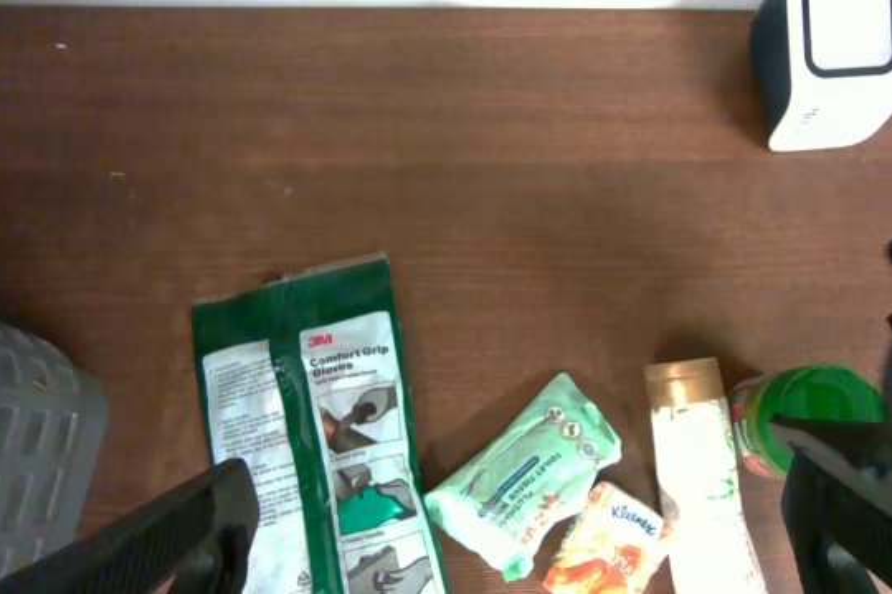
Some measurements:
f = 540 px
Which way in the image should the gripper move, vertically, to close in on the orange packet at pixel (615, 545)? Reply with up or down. Down.
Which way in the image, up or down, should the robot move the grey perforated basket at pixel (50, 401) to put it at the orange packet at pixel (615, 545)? Down.
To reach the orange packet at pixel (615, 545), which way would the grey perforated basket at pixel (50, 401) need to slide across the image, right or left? Right.
